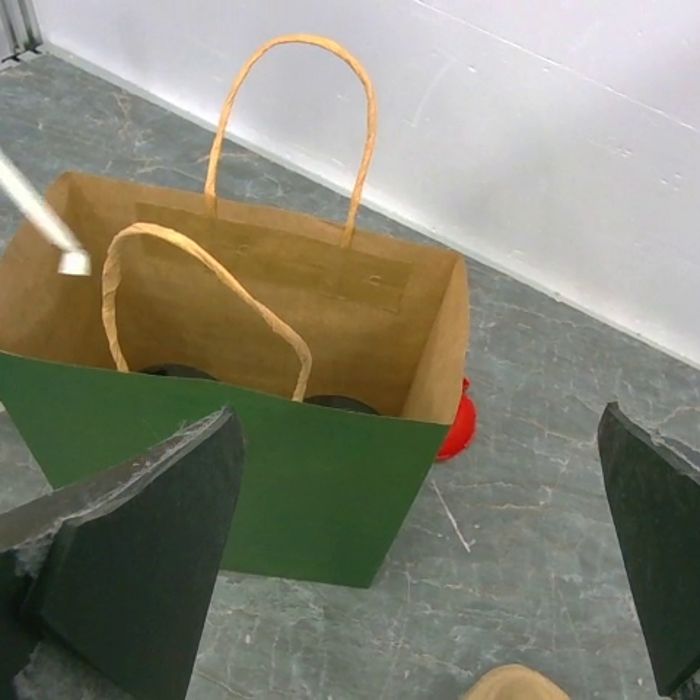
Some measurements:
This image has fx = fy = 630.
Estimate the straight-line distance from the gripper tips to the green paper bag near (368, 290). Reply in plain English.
Estimated at 23.4 cm.
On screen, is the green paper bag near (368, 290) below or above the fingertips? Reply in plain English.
The green paper bag near (368, 290) appears above the fingertips in the picture.
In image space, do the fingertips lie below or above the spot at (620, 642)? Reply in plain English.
The fingertips appear above the spot at (620, 642) in the picture.
